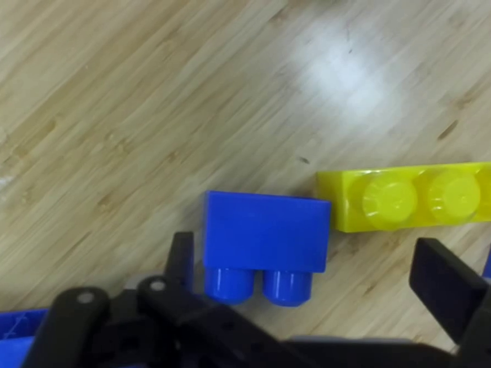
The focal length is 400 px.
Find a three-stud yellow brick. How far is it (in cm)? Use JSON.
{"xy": [431, 190], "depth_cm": 18.9}
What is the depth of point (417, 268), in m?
0.16
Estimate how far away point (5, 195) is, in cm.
21.4
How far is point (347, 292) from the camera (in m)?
0.25
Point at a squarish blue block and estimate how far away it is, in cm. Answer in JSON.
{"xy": [268, 234], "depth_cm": 20.4}
